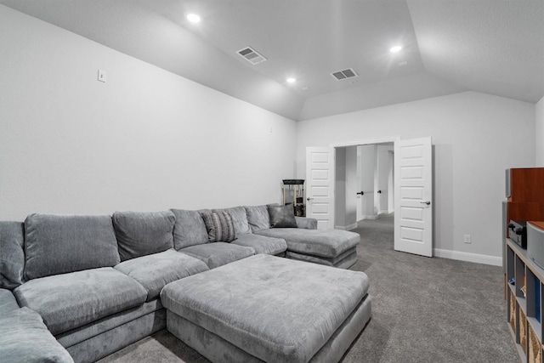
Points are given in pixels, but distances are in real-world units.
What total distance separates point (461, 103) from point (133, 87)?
5.04m

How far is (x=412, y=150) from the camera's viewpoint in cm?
443

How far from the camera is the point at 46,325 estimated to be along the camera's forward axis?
1.47 metres

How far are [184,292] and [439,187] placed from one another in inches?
175

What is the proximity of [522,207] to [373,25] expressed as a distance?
92.8 inches

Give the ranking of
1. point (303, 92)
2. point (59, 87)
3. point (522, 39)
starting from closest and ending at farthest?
point (522, 39) < point (59, 87) < point (303, 92)

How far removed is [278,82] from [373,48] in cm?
177

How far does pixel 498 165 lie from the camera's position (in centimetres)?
384

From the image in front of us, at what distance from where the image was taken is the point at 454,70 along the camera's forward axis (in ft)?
11.3

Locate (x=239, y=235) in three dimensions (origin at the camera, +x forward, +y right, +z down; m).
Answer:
(3.74, -0.50, 0.82)

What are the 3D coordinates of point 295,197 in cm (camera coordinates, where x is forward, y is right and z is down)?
(562, 53, 37)

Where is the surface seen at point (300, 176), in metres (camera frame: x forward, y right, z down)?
(6.05, 0.70, -0.13)

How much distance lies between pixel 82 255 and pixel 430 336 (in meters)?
3.05

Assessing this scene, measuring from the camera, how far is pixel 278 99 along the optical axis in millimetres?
5027

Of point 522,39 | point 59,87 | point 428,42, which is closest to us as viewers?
point 522,39

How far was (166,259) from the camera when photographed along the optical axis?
7.93ft

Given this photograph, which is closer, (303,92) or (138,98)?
(138,98)

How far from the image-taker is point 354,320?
1.85 meters

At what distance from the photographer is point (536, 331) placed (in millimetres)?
1362

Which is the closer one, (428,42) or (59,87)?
(59,87)

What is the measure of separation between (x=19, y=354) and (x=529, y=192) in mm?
3605

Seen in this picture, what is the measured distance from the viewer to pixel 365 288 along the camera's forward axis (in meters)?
2.03

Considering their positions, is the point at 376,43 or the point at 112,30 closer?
the point at 112,30
